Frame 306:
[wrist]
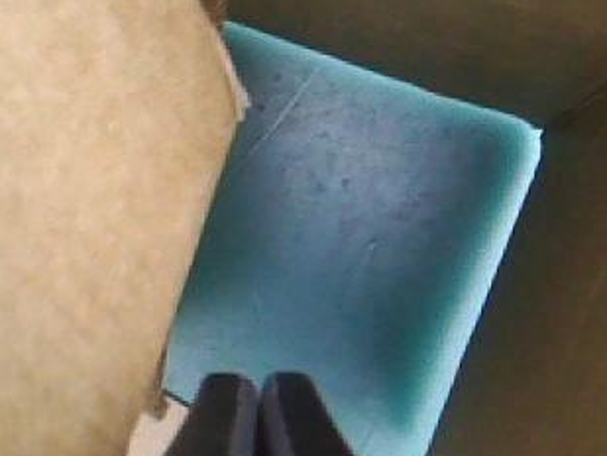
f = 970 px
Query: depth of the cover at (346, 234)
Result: Approximately 0.27 m.
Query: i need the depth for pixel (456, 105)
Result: Approximately 0.27 m.
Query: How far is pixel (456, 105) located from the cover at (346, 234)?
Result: Approximately 0.05 m.
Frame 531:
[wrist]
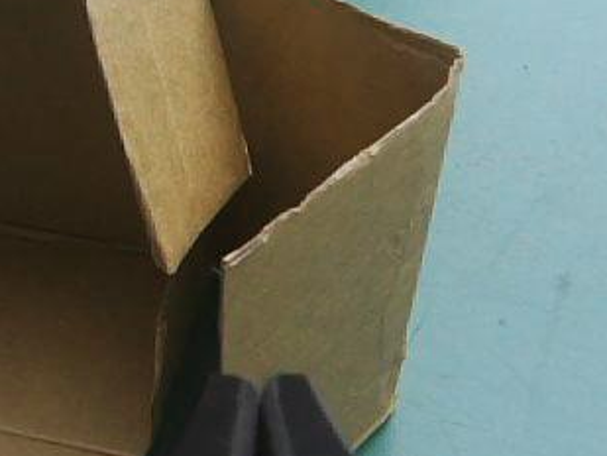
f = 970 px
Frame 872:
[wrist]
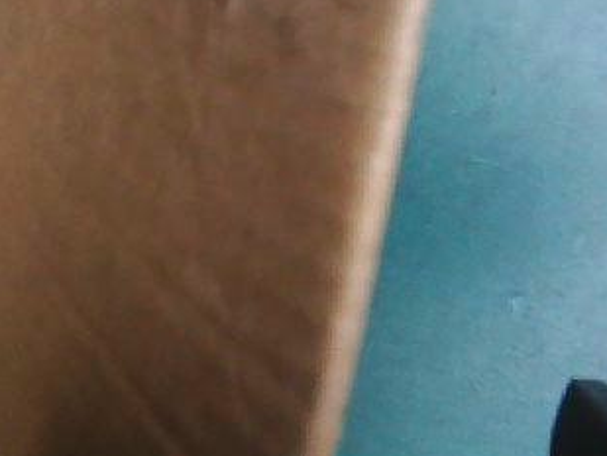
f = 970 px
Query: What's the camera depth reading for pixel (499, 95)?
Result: Approximately 0.18 m.
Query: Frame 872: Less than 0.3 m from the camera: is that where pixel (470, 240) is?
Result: Yes.
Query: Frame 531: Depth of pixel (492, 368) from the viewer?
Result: Approximately 0.42 m.
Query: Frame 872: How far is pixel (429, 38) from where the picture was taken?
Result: Approximately 0.18 m.
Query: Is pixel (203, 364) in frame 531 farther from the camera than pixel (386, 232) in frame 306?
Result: Yes.
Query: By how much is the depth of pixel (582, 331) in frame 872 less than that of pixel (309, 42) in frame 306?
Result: 0.06 m.
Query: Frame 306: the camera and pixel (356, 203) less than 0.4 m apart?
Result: Yes.
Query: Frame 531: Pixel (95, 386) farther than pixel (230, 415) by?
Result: Approximately 0.28 m.
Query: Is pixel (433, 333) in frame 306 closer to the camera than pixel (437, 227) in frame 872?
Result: No.
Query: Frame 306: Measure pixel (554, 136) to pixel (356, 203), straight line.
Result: Approximately 0.06 m.
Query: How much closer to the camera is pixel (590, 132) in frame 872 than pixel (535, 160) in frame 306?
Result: 0.09 m.
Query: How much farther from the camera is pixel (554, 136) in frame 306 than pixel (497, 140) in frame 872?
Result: 0.08 m.
